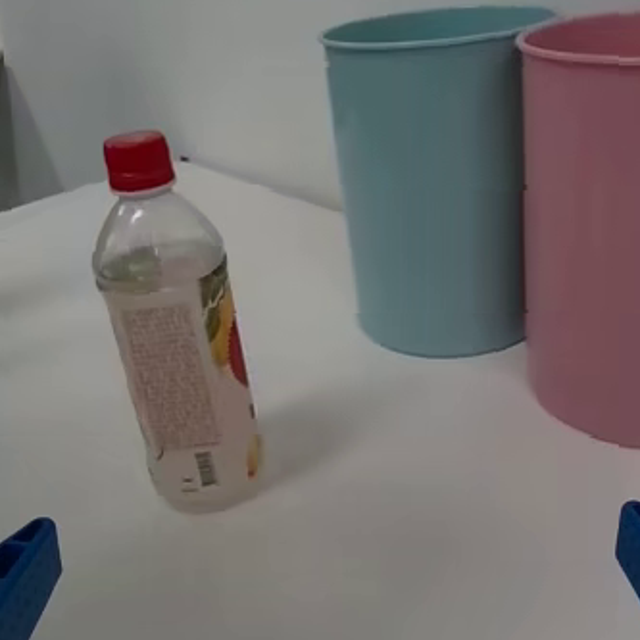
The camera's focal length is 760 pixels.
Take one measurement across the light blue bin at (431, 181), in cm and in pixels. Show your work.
Real span ≈ 26.8 cm
Edges: (437, 10), (437, 358)
Span in the image = 358 - 10 = 348 px
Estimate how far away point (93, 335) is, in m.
0.638
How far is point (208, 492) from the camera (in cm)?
42.2
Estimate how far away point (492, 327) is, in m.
0.537
